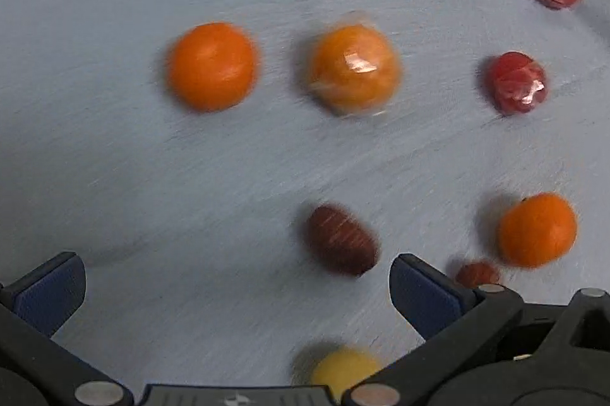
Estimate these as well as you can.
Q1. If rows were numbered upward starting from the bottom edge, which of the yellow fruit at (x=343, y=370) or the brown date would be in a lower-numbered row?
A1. the yellow fruit

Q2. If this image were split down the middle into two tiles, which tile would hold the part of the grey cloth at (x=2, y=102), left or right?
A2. left

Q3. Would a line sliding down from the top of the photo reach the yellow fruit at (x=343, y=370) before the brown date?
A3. no

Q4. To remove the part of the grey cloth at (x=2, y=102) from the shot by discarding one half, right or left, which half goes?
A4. left

